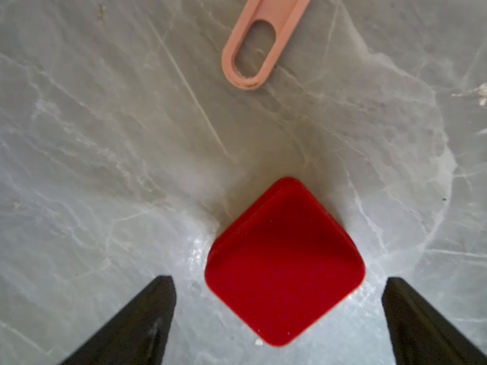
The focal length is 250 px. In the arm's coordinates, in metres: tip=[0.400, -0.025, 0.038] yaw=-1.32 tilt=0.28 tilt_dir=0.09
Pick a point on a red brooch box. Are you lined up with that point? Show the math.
Red brooch box: pixel (284, 265)
Spot straight below the gripper: (274, 268)
Offset right in the image ≈ 0.004 m
Offset up in the image ≈ 0.001 m
Image right, in the arm's axes = (cos(yaw), sin(yaw)) = (cos(-1.32), sin(-1.32)) = (0.248, -0.969)
Image up, in the arm's axes = (-sin(yaw), cos(yaw)) = (0.969, 0.248)
Move = offset right × image right + offset up × image up = 0.004 × (0.248, -0.969) + 0.001 × (0.969, 0.248) = (0.002, -0.004) m
Goal = tip + move = (0.400, -0.025) + (0.002, -0.004) = (0.402, -0.029) m
Length of the move = √(0.002² + (-0.004)²) = 0.004 m
Lined up (within 0.02 m)? 0.004 < 0.02, so yes
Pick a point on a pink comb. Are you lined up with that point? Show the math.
Pink comb: pixel (275, 14)
Spot straight below the gripper: (274, 268)
Offset right in the image ≈ 0.002 m
Offset up in the image ≈ 0.101 m
Image right, in the arm's axes = (cos(yaw), sin(yaw)) = (cos(-1.32), sin(-1.32)) = (0.248, -0.969)
Image up, in the arm's axes = (-sin(yaw), cos(yaw)) = (0.969, 0.248)
Move = offset right × image right + offset up × image up = 0.002 × (0.248, -0.969) + 0.101 × (0.969, 0.248) = (0.098, 0.023) m
Goal = tip + move = (0.400, -0.025) + (0.098, 0.023) = (0.498, -0.002) m
Length of the move = √(0.098² + 0.023²) = 0.101 m
Lined up (within 0.02 m)? 0.101 ≥ 0.02, so no
